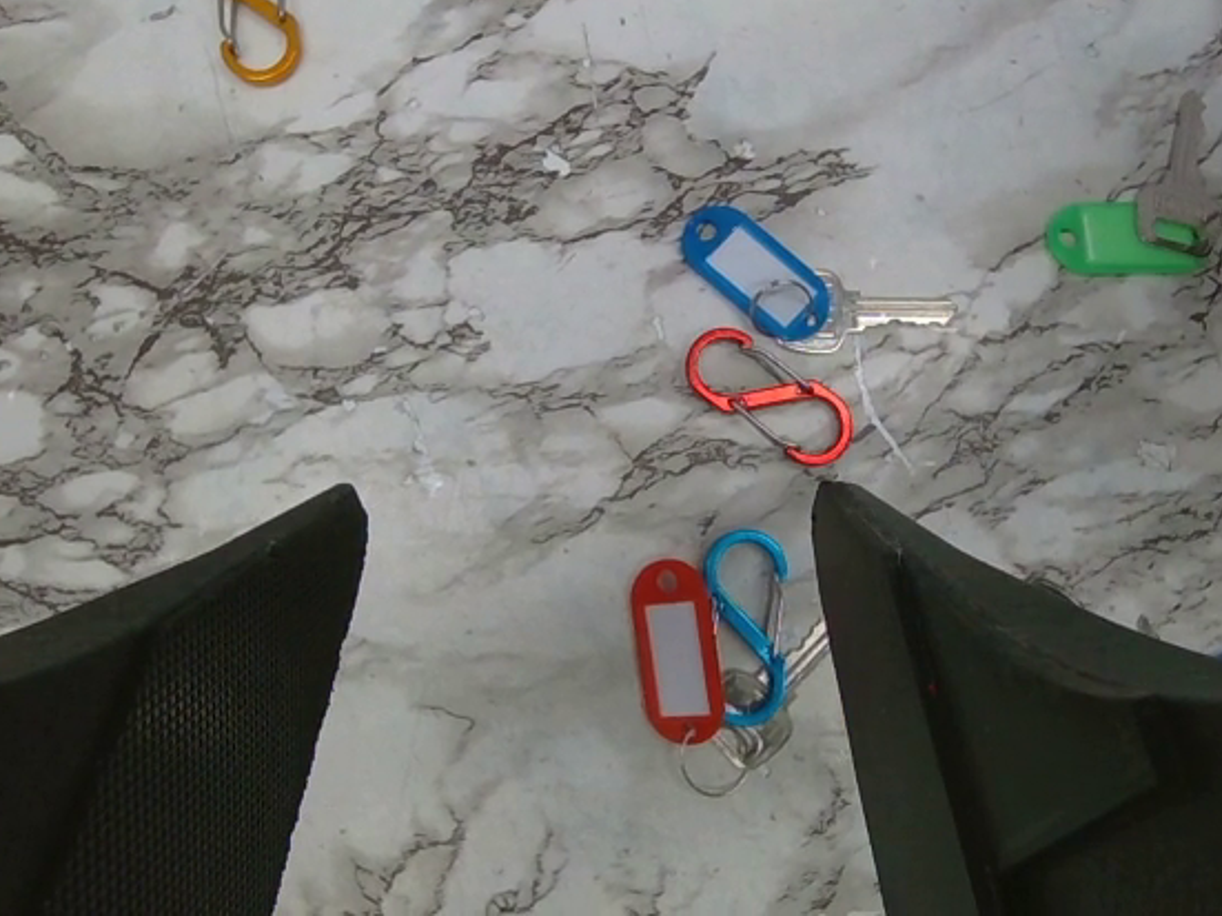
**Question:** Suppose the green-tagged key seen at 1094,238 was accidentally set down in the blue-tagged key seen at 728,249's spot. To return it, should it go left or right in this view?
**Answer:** right

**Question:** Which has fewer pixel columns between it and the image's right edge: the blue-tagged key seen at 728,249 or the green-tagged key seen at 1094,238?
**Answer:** the green-tagged key

